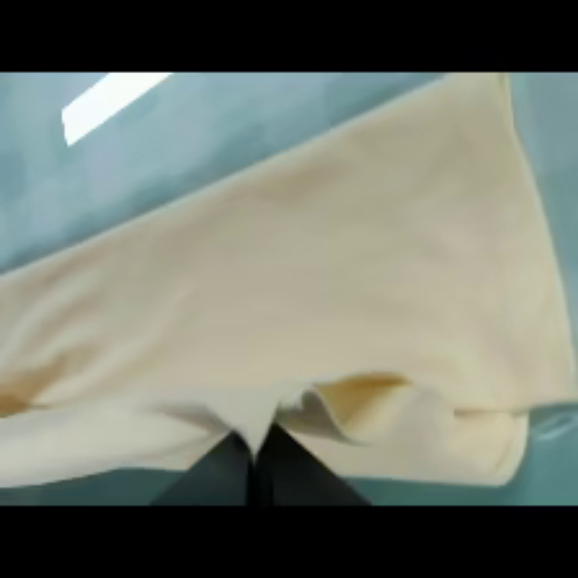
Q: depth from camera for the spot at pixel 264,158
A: It's about 329 mm away.
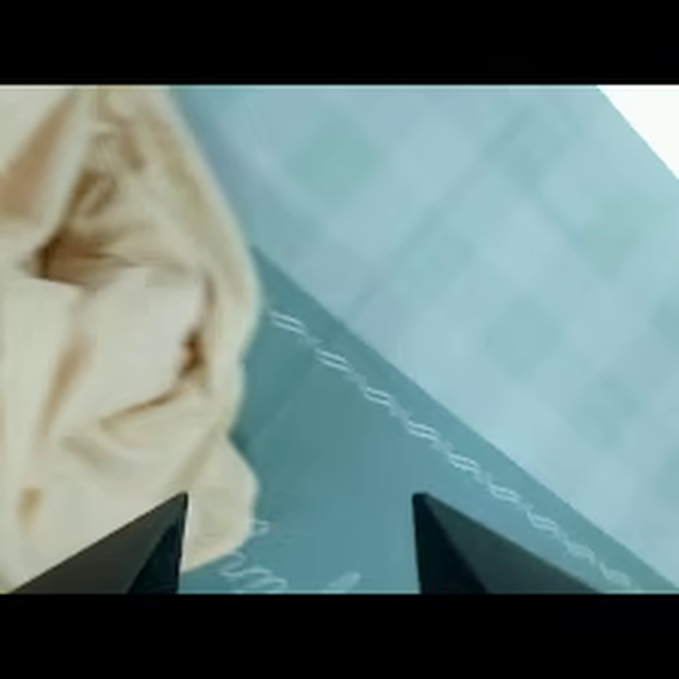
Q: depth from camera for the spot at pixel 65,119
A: It's about 323 mm away.
